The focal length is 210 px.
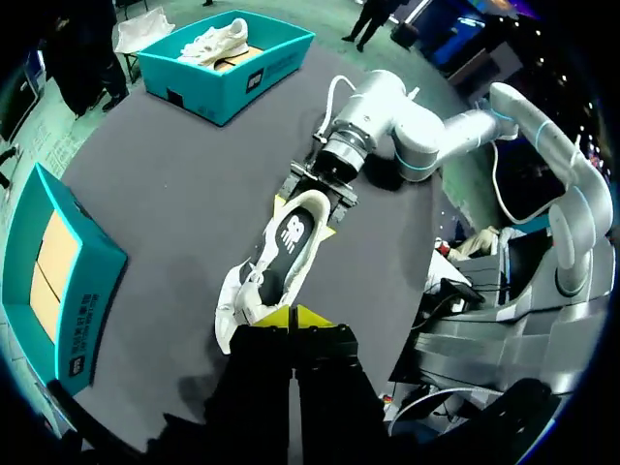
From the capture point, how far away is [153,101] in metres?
0.337

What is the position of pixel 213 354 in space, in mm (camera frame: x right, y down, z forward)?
(-157, 214, 288)

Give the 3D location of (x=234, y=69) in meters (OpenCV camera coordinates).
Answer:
(-0.119, -0.283, 0.259)

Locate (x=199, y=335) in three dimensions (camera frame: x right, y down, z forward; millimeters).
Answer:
(-180, 179, 289)

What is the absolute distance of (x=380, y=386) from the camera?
365mm

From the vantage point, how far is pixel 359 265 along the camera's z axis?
16.25 inches

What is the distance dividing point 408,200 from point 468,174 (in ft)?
9.182

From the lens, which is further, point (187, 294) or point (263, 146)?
point (263, 146)

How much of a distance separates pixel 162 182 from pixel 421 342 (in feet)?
3.154

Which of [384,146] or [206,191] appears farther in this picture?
[384,146]

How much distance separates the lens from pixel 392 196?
48.7 centimetres

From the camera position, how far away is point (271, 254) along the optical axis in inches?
10.85

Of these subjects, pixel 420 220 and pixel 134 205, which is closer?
pixel 134 205

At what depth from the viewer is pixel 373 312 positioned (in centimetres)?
40.0

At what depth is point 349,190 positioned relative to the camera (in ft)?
1.089

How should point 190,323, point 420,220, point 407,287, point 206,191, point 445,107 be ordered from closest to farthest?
point 190,323 < point 206,191 < point 407,287 < point 420,220 < point 445,107

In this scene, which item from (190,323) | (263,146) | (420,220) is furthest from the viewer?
(420,220)

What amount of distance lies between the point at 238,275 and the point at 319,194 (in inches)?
7.18

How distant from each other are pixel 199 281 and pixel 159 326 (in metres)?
0.121

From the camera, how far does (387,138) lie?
1.767ft

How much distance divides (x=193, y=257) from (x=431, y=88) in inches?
173.88

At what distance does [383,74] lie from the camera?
0.305 m

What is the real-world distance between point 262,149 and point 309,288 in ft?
0.966
